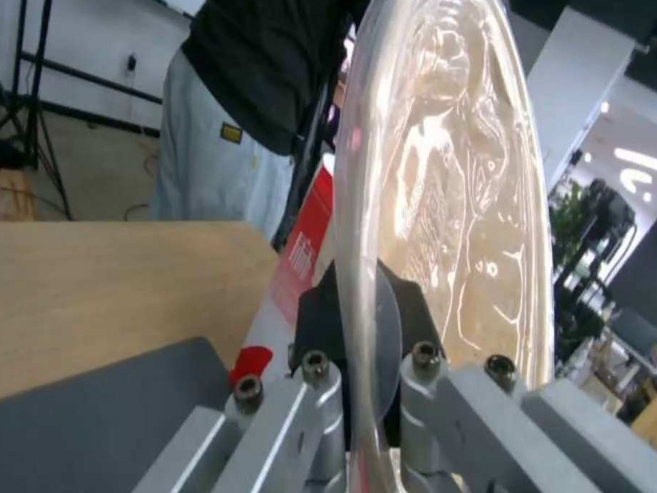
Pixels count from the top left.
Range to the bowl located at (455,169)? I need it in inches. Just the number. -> 6.9
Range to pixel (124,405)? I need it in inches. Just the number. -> 15.7
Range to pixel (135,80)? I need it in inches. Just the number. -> 83.6
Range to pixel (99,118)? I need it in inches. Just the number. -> 83.3
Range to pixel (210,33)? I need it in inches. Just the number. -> 31.3
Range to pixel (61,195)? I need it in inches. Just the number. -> 60.9
